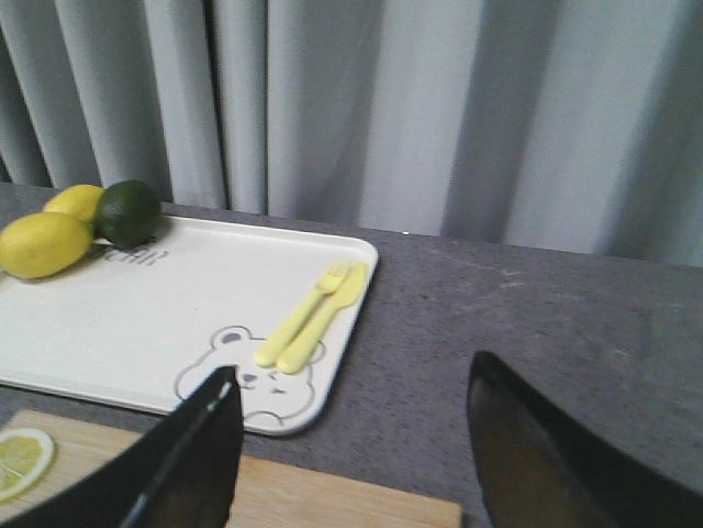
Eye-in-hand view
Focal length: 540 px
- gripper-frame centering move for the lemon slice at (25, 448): 22 cm to the left; 18 cm down
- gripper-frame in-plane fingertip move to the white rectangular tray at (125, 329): 21 cm to the left; 17 cm down
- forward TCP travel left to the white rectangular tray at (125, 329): 34 cm
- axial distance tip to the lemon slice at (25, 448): 20 cm
